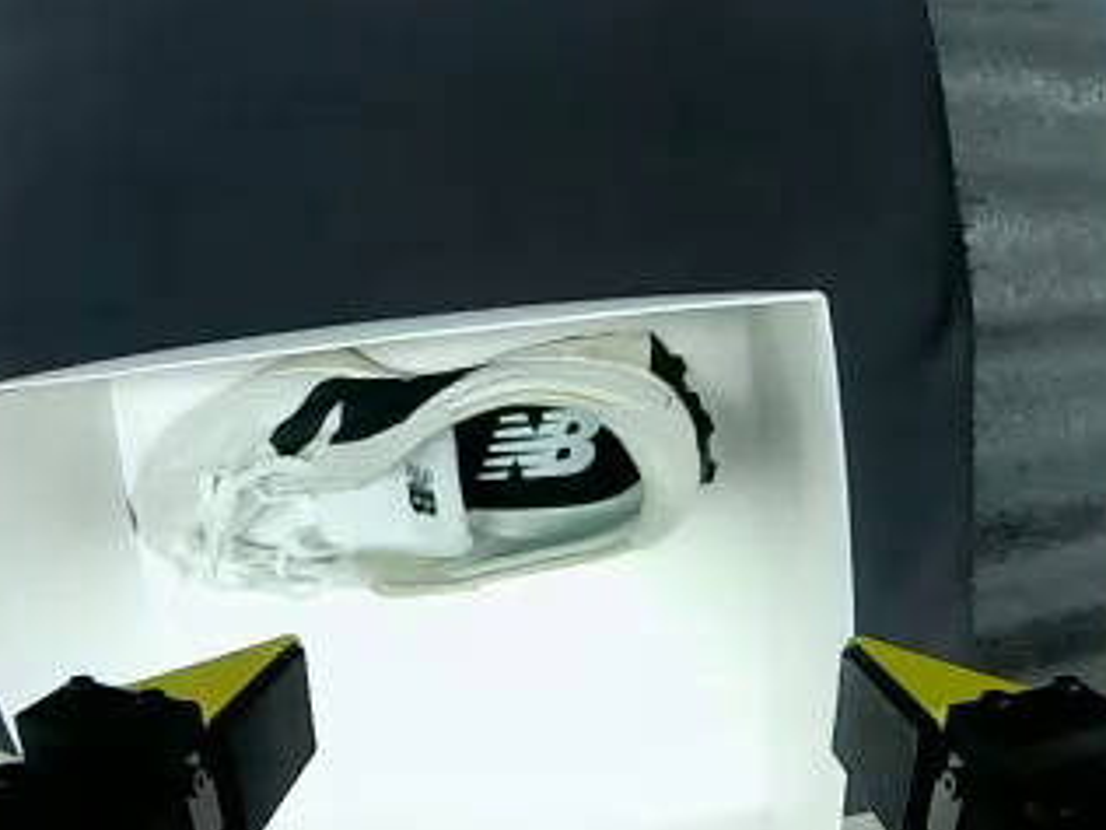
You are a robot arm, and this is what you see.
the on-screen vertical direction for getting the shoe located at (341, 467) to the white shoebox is down
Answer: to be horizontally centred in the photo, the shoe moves right.
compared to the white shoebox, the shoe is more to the left in this shot.
